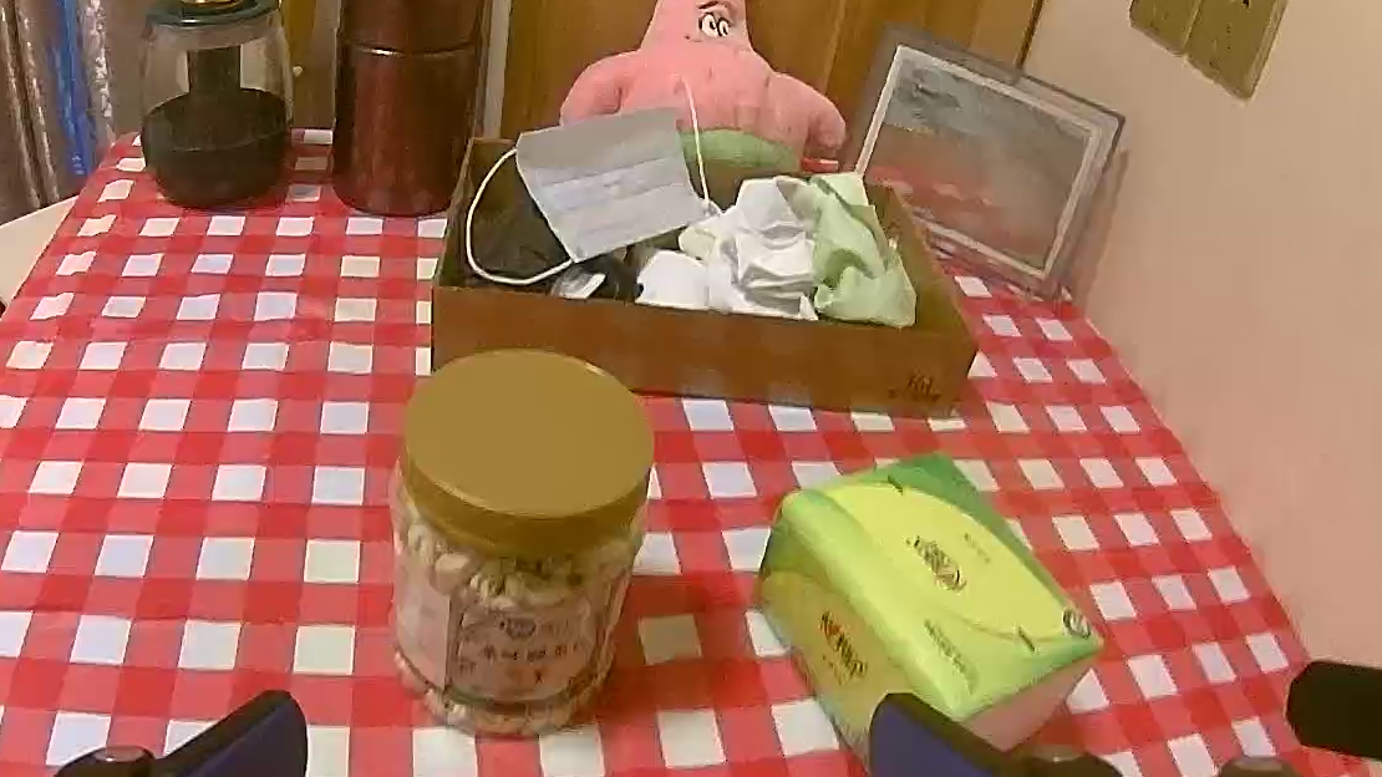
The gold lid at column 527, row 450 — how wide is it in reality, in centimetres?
Around 8.7 cm across.
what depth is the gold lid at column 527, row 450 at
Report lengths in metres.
About 0.326 m from the camera.
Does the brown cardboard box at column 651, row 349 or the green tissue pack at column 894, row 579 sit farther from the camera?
Looks like the brown cardboard box.
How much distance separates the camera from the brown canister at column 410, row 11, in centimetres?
Somewhere near 58.7 cm.
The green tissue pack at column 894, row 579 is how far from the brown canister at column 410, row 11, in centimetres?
Best guess: 49.9 cm.
